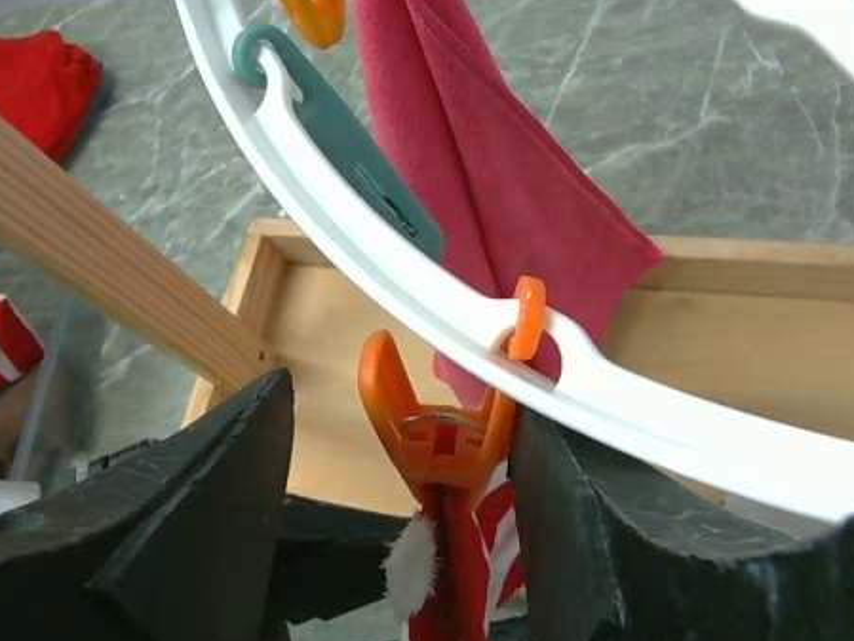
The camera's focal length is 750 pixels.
Someone facing the camera is told to glance toward the tray located at [826, 347]. With 12 o'clock straight ahead, should they glance nearer 9 o'clock or 3 o'clock?
9 o'clock

If the robot kept only the right half of the image, would the part of the tray located at [826, 347] still be visible?
Yes

